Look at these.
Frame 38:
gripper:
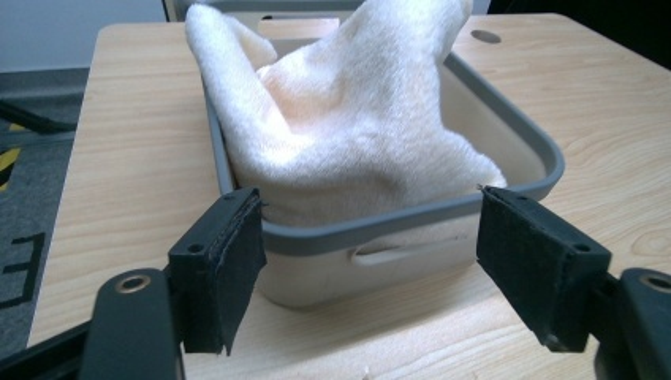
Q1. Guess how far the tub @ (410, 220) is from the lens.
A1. 15.8 centimeters.

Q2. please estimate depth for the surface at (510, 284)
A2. 8.8 centimeters.

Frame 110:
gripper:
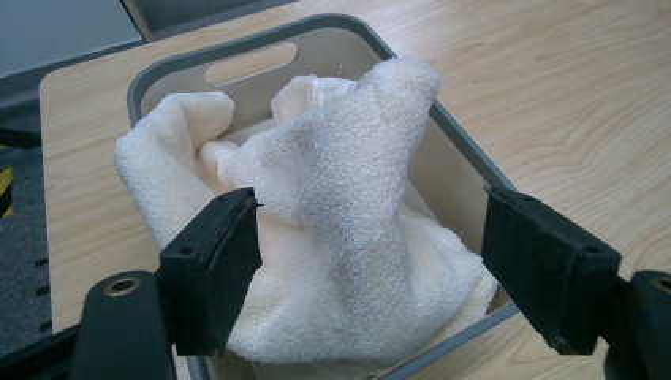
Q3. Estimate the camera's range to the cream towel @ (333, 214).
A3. 14.3 centimeters.

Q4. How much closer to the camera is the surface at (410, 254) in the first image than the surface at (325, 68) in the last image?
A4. 14.2 centimeters.

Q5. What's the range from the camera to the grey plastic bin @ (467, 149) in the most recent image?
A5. 22.2 centimeters.

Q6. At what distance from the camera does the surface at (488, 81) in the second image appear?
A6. 37.6 centimeters.

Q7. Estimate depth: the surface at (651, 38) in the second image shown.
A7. 41.2 centimeters.

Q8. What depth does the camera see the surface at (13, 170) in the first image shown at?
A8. 101.4 centimeters.

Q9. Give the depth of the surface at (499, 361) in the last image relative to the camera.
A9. 23.2 centimeters.

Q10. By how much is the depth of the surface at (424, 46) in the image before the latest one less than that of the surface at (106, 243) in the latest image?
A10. 12.6 centimeters.

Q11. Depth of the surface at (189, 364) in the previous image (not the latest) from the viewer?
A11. 18.5 centimeters.

